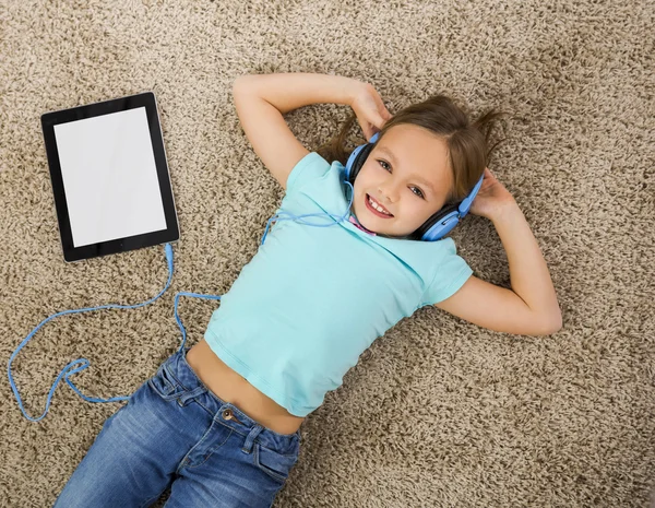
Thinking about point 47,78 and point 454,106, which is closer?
point 454,106

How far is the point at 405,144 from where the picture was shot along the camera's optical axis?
81 cm

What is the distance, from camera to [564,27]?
1.00 meters

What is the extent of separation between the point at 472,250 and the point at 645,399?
0.43 meters

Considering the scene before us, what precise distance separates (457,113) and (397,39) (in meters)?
0.27

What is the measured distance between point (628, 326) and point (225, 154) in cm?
87

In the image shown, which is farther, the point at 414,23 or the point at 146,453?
the point at 414,23

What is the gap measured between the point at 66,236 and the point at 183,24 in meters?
0.50

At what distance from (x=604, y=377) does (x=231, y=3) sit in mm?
1058

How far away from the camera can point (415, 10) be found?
1.03m

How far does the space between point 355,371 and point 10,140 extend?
864 millimetres

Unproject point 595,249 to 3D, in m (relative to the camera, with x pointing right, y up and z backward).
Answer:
(0.52, 0.01, -0.99)

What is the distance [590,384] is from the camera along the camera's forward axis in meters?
0.99

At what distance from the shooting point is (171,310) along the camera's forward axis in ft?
3.42

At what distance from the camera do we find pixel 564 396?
3.25ft

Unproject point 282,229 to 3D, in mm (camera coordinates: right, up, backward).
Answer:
(-80, 42, -889)

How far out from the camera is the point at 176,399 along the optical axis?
0.87 metres

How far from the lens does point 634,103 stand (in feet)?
3.24

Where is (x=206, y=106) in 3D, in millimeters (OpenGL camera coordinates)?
(-250, 305, -1049)

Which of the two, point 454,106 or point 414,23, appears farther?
point 414,23

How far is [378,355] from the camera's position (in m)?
1.01
